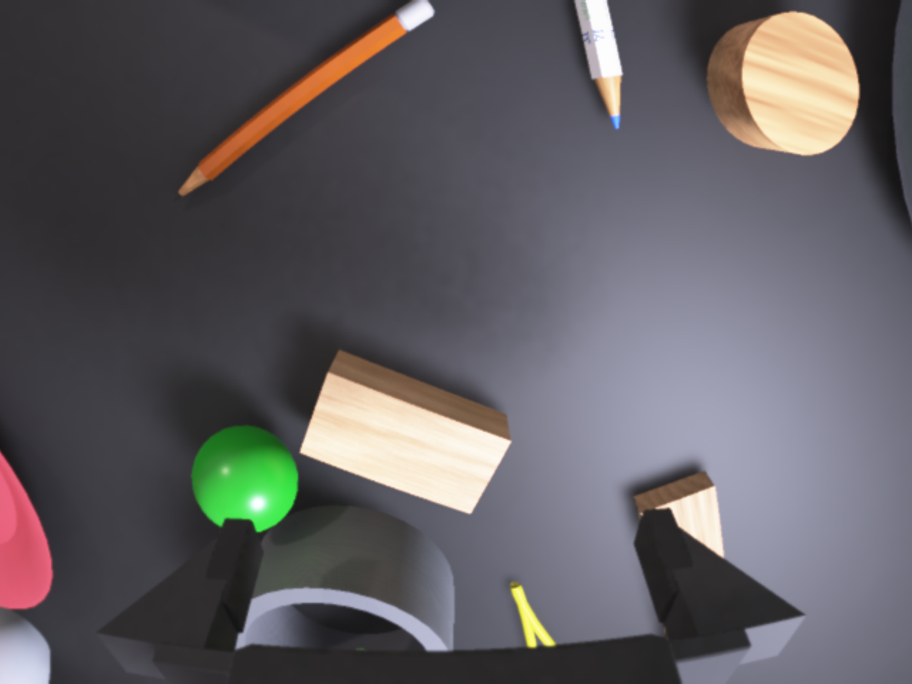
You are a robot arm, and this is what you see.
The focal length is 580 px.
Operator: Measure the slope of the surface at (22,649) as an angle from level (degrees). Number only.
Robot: 75
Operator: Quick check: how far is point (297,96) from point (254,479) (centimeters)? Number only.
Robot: 12.5
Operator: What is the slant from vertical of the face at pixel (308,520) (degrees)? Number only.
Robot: 0
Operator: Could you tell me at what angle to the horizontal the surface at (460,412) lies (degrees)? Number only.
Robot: 90
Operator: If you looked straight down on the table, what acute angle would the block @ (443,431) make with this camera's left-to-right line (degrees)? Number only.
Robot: 23
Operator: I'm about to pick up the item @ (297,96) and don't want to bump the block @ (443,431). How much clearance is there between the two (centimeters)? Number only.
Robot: 7.4
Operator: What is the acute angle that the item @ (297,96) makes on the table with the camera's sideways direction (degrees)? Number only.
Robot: 34
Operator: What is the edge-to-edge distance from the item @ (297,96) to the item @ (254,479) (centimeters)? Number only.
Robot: 8.3
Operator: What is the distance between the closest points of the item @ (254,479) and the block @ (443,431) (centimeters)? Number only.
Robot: 0.6
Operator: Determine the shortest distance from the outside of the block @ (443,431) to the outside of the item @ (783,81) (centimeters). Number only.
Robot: 12.9
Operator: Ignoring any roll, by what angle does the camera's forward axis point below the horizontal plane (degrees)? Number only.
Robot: 68
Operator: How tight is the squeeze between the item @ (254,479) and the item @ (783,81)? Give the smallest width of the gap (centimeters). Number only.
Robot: 18.9
